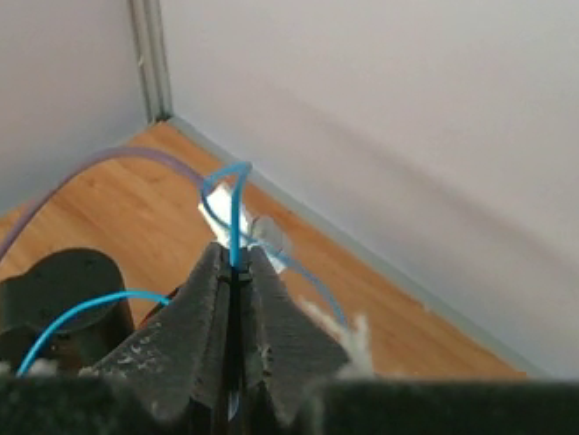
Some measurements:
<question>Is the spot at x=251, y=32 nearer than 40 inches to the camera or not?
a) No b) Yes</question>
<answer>b</answer>
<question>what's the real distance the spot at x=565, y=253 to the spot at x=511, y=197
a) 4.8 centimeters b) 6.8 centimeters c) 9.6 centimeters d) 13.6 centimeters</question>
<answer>b</answer>
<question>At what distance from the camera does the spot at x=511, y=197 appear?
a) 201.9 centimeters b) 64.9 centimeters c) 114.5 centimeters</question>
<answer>b</answer>
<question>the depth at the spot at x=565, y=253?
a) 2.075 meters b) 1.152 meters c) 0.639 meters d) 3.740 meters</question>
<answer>c</answer>
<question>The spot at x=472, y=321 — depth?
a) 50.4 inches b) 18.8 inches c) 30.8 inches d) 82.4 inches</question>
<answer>c</answer>
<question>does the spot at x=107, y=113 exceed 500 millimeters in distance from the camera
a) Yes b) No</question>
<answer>a</answer>
